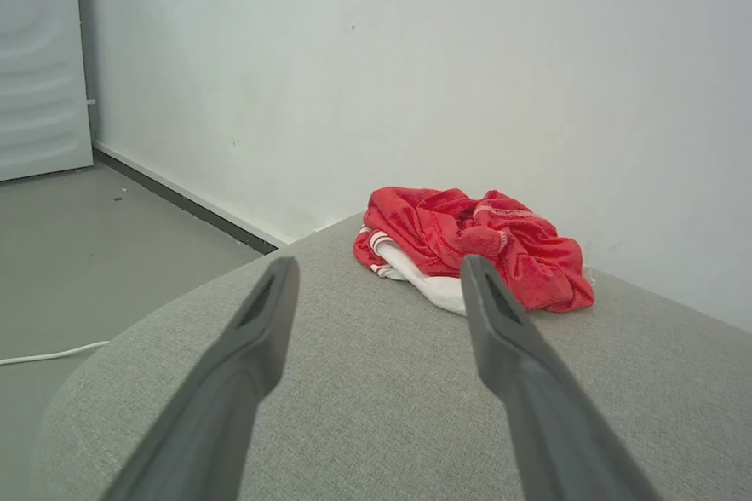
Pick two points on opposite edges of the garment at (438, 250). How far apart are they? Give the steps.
Actual size ≈ 23.1 cm
Opposite edges: (353, 248), (581, 255)
Size in the image = √((581 - 353)² + (255 - 248)²) = 228 px
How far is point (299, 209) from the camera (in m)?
1.010
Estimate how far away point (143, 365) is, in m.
0.291
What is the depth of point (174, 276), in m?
0.992
